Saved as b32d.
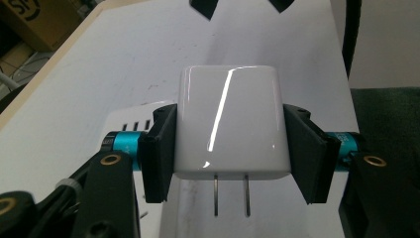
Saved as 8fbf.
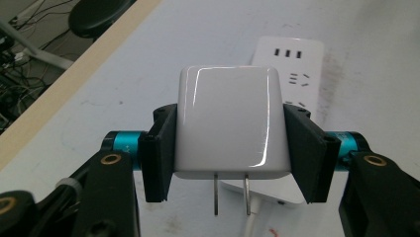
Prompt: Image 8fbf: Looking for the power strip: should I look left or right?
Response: Right.

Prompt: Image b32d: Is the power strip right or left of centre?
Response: Left.

